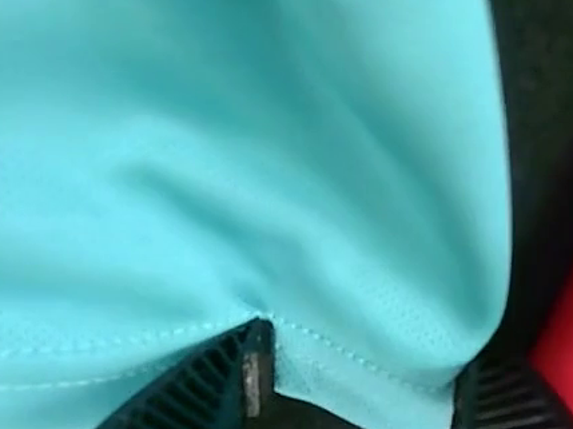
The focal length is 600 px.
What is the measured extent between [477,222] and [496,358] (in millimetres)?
26

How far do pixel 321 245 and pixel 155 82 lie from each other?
0.042 m

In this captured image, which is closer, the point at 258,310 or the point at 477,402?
the point at 477,402

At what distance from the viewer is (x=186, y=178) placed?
112 millimetres

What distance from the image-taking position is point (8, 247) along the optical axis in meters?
0.114

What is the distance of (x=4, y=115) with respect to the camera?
0.107m

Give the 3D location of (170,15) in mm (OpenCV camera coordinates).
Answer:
(-19, -33, 103)

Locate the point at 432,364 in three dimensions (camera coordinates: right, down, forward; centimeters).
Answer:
(2.8, 2.9, 11.5)

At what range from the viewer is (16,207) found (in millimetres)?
112

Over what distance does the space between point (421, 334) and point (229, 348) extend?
0.121 ft

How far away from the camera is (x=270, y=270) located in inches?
4.64

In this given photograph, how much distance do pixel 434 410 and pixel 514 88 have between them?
0.208 ft

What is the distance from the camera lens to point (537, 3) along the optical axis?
10.3cm

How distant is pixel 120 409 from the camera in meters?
0.097

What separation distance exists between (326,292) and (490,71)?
0.161 feet

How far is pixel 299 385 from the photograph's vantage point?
0.400ft

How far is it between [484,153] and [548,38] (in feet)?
0.073

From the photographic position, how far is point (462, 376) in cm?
10.9

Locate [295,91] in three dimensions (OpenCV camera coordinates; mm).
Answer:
(2, -22, 108)
